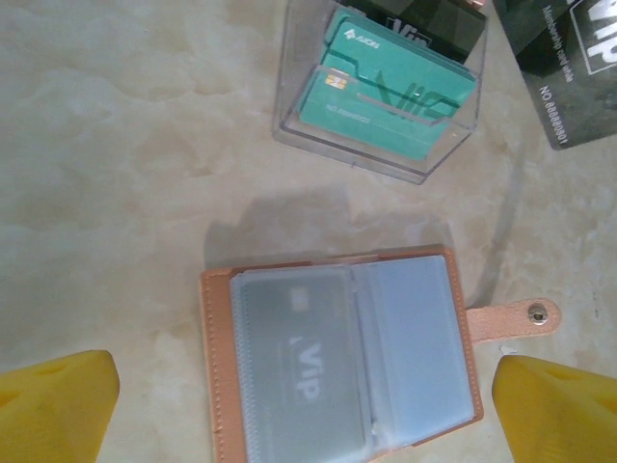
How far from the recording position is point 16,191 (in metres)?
0.153

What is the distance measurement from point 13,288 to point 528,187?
33.4 cm

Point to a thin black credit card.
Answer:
(569,68)

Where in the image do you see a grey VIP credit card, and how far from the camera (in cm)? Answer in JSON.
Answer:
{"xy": [305, 363], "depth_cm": 17.9}

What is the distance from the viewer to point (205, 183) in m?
0.187

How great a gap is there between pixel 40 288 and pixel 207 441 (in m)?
0.094

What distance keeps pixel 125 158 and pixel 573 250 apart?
1.095 ft

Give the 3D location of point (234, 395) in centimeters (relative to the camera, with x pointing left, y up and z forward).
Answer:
(3.0, -7.1, 16.6)

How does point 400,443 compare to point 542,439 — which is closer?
point 542,439

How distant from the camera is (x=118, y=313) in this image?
159mm

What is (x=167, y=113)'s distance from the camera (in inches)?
7.33

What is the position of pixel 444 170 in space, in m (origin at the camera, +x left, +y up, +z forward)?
(-0.099, 0.045, 0.262)

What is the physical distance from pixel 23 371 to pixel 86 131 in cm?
12.4

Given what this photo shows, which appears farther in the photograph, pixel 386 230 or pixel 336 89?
pixel 386 230

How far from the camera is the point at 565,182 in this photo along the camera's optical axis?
12.68 inches

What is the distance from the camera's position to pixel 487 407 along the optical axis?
23.3 centimetres

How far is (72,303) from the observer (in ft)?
0.502

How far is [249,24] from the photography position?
218mm
